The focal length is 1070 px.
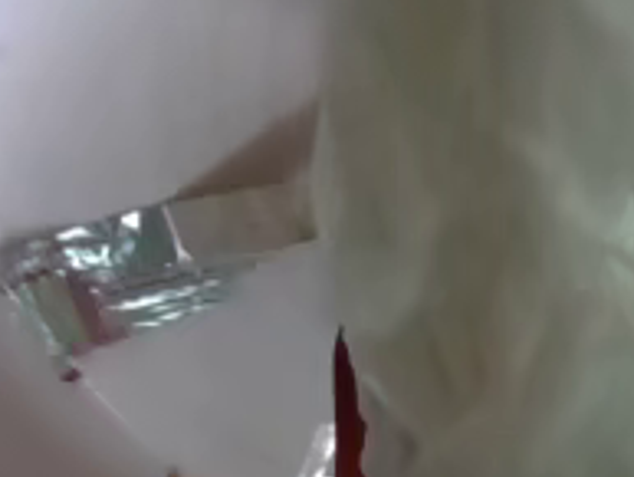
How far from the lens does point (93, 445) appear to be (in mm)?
167

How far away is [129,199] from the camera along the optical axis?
159 millimetres

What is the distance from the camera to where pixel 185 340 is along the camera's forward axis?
6.47 inches

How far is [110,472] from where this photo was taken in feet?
0.55

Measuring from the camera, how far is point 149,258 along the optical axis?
0.527ft

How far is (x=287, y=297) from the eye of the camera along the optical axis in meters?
0.16

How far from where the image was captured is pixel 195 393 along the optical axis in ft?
0.55

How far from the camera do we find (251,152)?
6.05 inches

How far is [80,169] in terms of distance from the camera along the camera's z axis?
15.9cm
